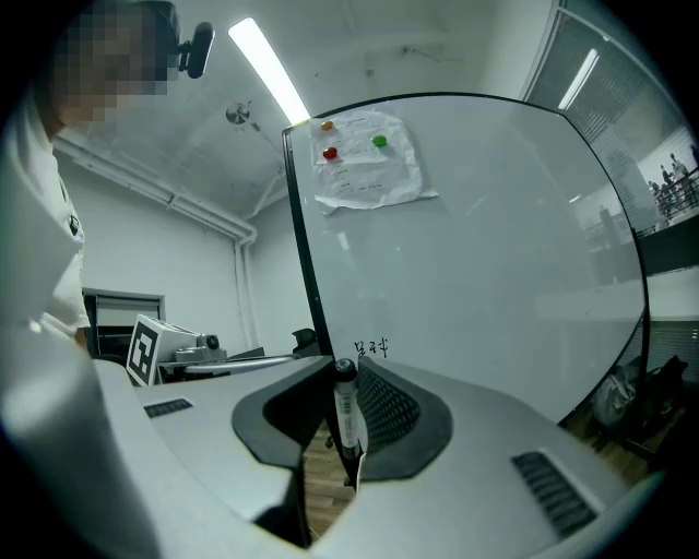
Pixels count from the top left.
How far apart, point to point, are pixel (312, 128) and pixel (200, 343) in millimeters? Close to 485 millimetres.
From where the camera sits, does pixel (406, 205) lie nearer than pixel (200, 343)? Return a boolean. False
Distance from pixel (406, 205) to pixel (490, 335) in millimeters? About 247 millimetres.
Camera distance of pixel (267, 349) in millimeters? 2257 millimetres from the camera.
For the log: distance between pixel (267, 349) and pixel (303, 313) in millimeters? Roughly 856 millimetres in a straight line.
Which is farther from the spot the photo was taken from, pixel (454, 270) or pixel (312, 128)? Pixel (312, 128) is deeper.
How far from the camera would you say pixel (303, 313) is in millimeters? That's 2245 millimetres.
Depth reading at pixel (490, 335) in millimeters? Pixel (490, 335) sits about 199 millimetres away.
